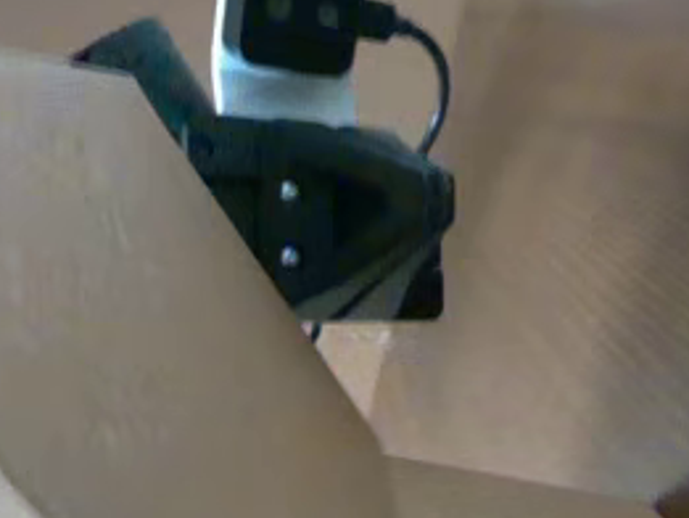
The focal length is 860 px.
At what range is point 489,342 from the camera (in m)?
0.524

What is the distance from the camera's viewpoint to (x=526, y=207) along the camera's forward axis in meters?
0.504

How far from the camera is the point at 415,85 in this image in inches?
34.02

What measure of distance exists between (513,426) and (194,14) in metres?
0.546

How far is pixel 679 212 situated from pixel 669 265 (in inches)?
0.79

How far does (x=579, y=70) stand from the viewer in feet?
1.513

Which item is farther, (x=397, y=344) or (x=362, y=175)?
(x=397, y=344)

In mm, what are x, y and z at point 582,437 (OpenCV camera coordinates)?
(102, 76, 354)

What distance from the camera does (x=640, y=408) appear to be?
307mm

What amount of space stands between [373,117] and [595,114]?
0.463m

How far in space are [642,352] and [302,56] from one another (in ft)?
0.541

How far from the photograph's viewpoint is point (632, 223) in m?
0.351

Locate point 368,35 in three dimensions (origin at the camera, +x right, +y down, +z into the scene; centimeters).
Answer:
(0.9, -7.9, 31.5)

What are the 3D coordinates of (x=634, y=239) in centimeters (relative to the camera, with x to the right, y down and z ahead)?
(12.0, -0.8, 34.5)

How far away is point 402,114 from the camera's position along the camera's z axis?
2.844ft

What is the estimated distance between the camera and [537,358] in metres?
0.433

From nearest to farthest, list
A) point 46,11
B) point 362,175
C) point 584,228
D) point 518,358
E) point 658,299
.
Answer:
1. point 362,175
2. point 658,299
3. point 584,228
4. point 518,358
5. point 46,11

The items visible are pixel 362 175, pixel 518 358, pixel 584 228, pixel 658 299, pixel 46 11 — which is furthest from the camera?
pixel 46 11

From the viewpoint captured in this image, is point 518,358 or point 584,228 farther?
point 518,358

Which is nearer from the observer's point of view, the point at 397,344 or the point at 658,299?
the point at 658,299

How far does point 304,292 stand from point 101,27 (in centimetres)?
63.1

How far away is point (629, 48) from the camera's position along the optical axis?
39.3cm

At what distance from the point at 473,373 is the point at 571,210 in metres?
0.156
